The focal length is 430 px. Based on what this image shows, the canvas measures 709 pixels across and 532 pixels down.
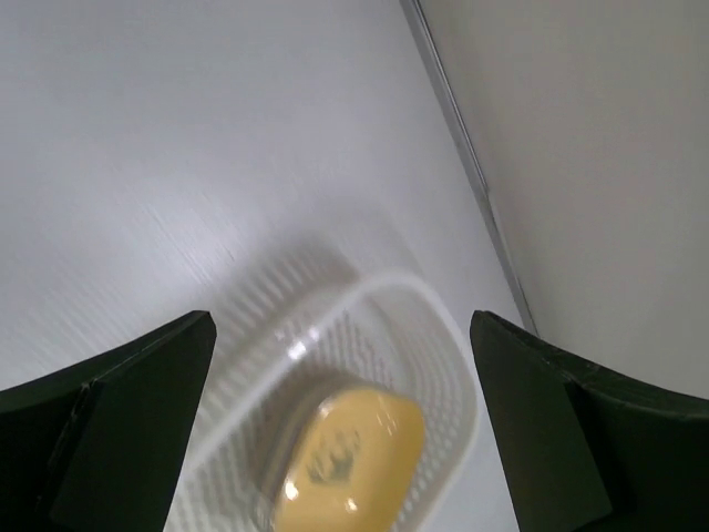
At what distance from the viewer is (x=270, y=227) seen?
35.4 centimetres

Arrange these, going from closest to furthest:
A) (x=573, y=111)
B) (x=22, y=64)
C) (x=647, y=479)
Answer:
(x=647, y=479) < (x=22, y=64) < (x=573, y=111)

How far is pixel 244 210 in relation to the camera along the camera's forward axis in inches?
13.30

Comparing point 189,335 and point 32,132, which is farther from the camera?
point 32,132

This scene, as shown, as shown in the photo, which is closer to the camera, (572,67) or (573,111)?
(572,67)

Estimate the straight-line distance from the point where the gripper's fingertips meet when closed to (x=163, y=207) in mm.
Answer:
208

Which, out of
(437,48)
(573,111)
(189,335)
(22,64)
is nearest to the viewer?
(189,335)

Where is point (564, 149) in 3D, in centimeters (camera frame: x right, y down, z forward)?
(20.5, -12.2, 42.7)

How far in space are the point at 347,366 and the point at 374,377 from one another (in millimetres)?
42

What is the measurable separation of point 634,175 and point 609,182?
0.023 meters

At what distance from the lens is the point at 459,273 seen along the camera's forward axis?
0.512 metres

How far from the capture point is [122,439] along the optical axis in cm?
9.2

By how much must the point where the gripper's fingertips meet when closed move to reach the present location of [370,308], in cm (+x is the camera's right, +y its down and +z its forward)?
(1.8, 1.9, 26.9)

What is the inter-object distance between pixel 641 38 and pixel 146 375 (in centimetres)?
39.9

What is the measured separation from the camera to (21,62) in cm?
24.4

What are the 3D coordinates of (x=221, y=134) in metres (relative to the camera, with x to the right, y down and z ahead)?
(-0.101, -0.101, 0.318)

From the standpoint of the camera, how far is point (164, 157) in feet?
0.973

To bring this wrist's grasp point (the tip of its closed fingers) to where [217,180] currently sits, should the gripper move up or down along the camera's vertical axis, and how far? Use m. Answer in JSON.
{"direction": "up", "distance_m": 0.085}

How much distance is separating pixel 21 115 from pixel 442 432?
1.369 ft

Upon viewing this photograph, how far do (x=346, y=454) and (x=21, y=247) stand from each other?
0.295 metres

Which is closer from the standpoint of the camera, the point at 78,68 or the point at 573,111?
the point at 78,68

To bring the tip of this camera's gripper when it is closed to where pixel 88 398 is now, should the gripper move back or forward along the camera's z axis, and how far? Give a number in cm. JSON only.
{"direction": "back", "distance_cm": 6.9}

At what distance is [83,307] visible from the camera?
28.0cm

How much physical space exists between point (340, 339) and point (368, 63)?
25.5 cm

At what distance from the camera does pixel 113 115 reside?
0.274 m

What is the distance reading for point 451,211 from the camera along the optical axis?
48.9 centimetres

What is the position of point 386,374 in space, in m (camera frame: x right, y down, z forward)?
(0.030, 0.107, 0.456)
